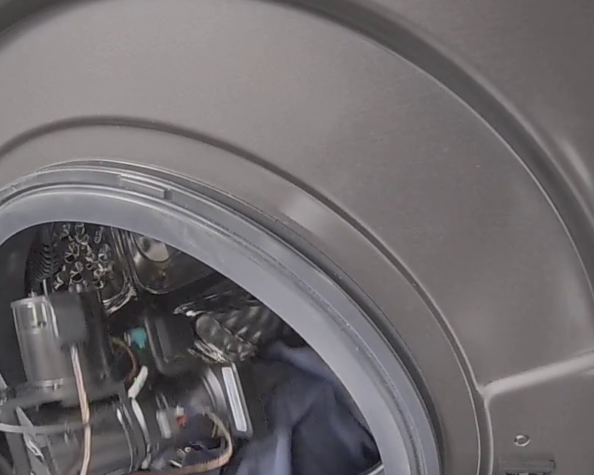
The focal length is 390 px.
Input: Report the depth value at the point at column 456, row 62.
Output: 0.090 metres.
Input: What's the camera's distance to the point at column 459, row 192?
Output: 0.105 metres.
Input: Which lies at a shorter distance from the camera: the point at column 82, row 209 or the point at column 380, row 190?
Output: The point at column 380, row 190.
